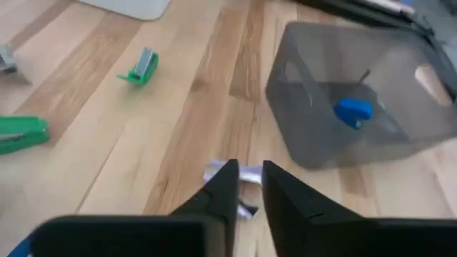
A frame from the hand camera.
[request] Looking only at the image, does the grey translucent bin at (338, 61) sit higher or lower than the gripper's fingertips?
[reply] higher
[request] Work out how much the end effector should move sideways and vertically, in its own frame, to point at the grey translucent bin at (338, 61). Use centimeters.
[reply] 13.4 centimeters to the right / 3.3 centimeters up
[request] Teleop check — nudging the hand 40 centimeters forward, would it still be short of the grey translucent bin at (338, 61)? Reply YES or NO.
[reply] NO
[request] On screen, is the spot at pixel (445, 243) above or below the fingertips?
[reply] below
